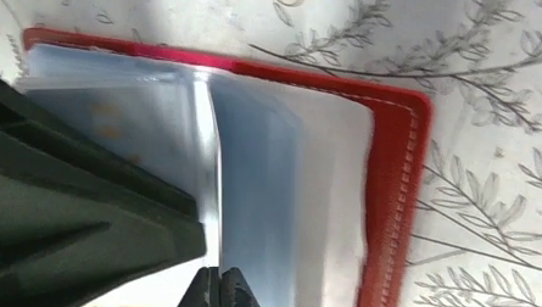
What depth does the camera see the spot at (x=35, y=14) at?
20.2 cm
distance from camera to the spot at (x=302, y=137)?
15.2 cm
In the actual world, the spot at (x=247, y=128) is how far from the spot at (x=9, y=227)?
7.4 cm
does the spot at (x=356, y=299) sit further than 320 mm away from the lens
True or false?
false
